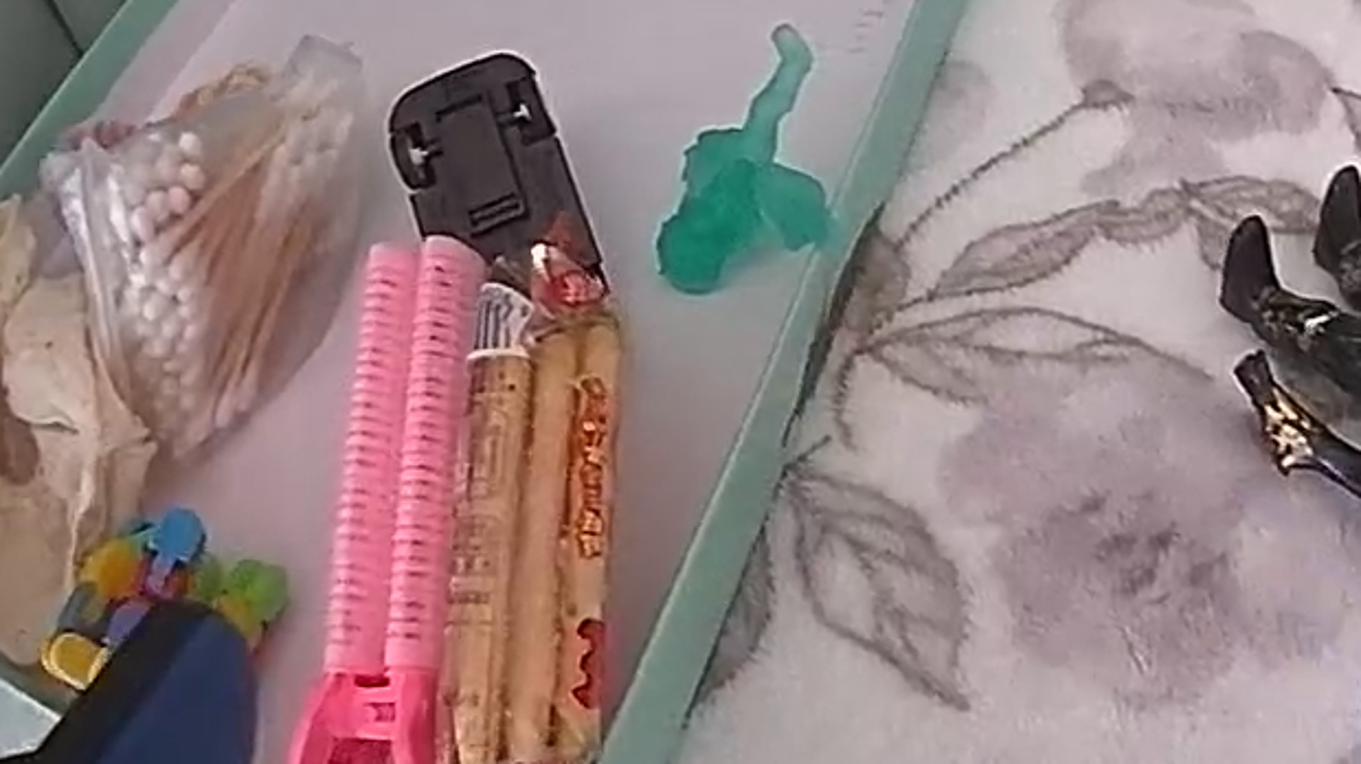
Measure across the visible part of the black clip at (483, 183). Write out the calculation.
Real span ≈ 3.5 cm
Endpoints: (411, 210), (564, 155)
Apparent span = √((564 − 411)² + (210 − 155)²) = 163 px
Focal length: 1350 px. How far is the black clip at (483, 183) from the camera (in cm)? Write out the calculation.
Distance from the camera = focal length × real span ÷ apparent span = 1350 × 3.5 ÷ 163 = 29.0 cm
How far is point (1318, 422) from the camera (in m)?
0.223
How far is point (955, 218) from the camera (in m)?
0.285
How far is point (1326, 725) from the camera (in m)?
0.202
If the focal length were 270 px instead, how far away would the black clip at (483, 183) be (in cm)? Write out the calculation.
Distance from the camera = focal length × real span ÷ apparent span = 270 × 3.5 ÷ 163 = 5.8 cm
